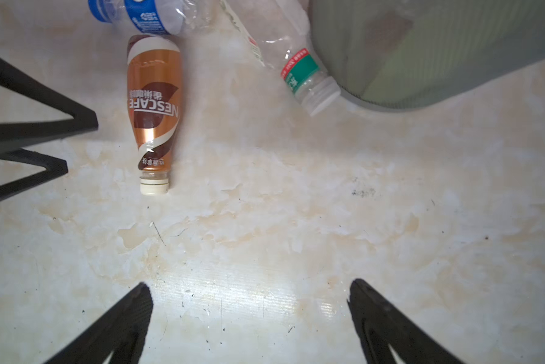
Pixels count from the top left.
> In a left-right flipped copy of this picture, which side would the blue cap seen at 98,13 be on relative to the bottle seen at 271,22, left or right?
Right.
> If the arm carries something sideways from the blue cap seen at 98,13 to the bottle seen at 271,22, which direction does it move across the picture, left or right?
Right.
